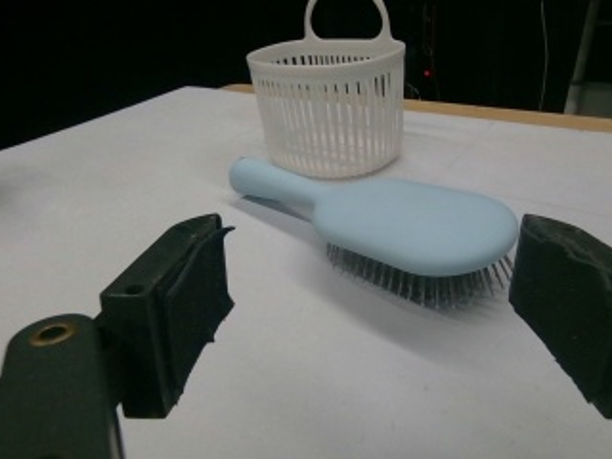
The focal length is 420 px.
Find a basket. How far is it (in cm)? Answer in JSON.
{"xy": [326, 81], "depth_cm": 29.1}
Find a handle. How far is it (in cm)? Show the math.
Location: (259, 178)
Edges: (275, 200), (282, 168)
Apparent span = √((282 − 275)² + (200 − 168)²) = 33 px
Physical span ≈ 2.3 cm
Depth = focal length × physical span ÷ apparent span = 420 × 2.3 ÷ 33 = 29.3 cm
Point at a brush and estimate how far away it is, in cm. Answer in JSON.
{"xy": [419, 236], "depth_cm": 19.4}
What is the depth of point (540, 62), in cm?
146.5
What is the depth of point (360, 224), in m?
0.22
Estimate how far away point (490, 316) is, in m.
0.20
